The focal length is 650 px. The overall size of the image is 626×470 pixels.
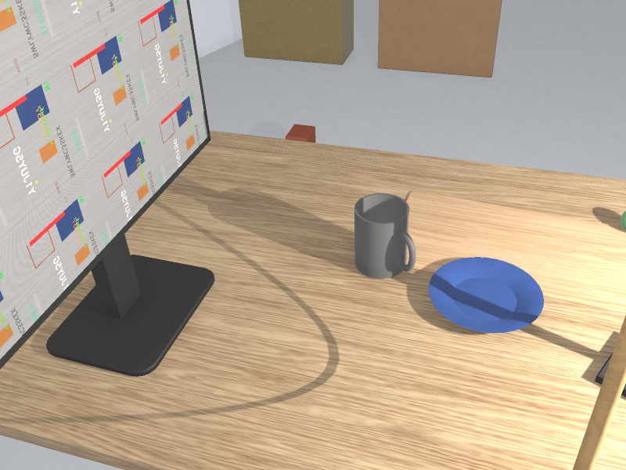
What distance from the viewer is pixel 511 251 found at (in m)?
1.020

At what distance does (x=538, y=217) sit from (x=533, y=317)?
262 mm

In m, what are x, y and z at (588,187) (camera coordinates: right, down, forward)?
(0.492, -0.084, 1.157)

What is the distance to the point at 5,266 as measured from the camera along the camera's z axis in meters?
0.677

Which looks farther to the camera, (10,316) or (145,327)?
(145,327)

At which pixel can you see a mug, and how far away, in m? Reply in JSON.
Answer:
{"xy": [383, 239], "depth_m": 0.935}

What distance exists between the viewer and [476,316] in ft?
2.965

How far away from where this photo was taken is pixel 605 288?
3.093 ft

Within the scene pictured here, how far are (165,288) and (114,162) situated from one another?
226mm

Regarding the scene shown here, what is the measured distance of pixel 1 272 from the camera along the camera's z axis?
674 millimetres

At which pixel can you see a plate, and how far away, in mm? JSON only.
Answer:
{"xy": [486, 294], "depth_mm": 937}

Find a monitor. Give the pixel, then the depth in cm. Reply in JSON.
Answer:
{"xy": [95, 173], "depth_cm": 79.7}

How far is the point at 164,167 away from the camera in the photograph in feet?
3.126

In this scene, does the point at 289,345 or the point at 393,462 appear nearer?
the point at 393,462

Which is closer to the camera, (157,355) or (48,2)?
(48,2)

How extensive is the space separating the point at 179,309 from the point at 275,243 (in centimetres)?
20.6

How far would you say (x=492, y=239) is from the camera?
1.046 metres

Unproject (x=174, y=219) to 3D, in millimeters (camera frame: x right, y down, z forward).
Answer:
(-242, -27, 1132)

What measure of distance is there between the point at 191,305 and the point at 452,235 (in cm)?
43.3

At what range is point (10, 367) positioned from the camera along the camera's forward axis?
873 millimetres
